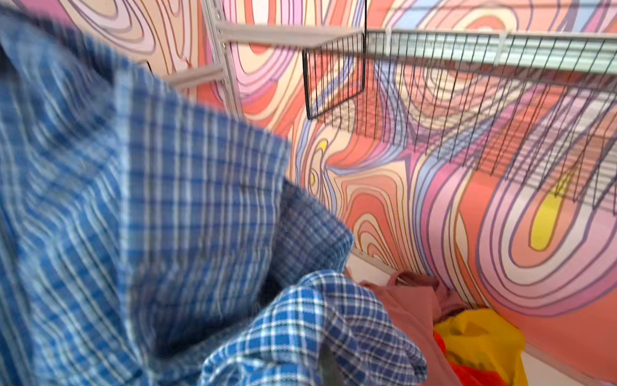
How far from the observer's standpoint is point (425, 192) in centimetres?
53.5

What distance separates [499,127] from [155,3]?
0.710 metres

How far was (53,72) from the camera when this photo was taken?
9.7cm

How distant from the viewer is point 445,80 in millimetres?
434

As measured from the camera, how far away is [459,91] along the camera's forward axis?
1.403 ft

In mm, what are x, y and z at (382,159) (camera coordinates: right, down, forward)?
(155, -64, 571)

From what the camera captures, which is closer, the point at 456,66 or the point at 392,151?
the point at 456,66

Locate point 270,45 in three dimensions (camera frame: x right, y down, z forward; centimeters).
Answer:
(-8.9, -31.7, 64.0)

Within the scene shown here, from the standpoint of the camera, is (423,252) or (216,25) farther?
(216,25)

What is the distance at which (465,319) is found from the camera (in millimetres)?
473

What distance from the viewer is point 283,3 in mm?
571

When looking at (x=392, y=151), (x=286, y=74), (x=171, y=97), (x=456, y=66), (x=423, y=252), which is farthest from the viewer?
(x=286, y=74)

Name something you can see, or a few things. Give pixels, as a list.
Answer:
- cloth [106, 216]

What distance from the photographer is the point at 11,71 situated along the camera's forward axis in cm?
9.7

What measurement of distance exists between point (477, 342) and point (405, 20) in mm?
500

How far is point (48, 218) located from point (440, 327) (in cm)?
53.9

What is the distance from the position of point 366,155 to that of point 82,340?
1.839 feet

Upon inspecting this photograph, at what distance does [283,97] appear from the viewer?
688mm
